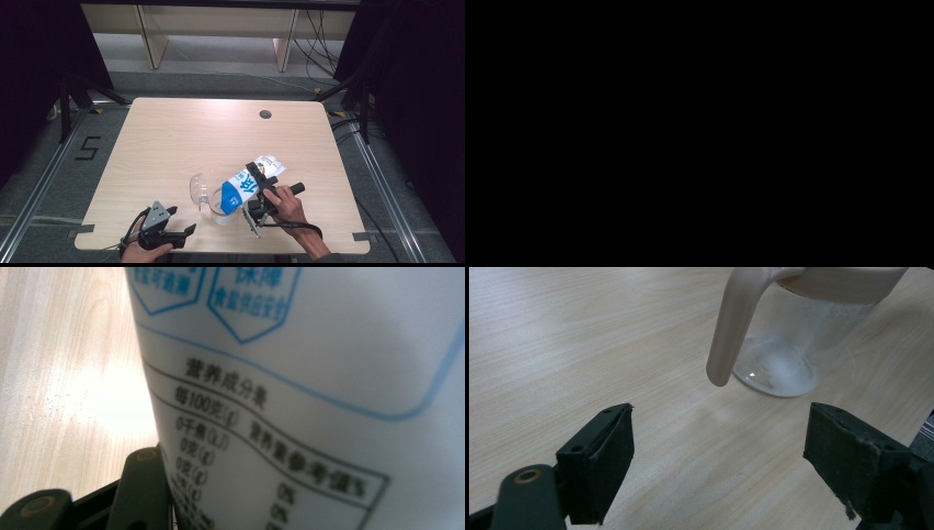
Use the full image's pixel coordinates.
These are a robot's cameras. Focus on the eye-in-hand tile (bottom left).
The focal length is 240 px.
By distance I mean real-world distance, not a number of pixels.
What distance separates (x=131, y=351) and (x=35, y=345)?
0.121 meters

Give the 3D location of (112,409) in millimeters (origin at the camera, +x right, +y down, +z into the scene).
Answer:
(-119, 12, 237)

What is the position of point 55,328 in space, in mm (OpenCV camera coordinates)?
(-113, -44, 151)

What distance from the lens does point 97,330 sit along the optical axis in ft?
0.635

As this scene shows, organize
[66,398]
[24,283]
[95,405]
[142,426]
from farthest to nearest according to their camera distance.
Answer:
[142,426] > [95,405] > [66,398] > [24,283]

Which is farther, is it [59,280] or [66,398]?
[66,398]

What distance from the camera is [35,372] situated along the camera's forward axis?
14.1 centimetres

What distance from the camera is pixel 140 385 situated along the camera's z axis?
29.3cm

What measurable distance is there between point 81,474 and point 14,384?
104mm

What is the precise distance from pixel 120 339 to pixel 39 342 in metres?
0.093

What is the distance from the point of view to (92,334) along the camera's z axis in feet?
0.615

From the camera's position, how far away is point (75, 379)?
176mm

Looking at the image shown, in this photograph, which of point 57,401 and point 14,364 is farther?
point 57,401

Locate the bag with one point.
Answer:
[306, 387]

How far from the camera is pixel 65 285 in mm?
153

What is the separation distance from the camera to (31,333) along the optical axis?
134mm

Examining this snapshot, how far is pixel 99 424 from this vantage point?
0.710ft

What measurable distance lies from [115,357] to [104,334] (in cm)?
2.8
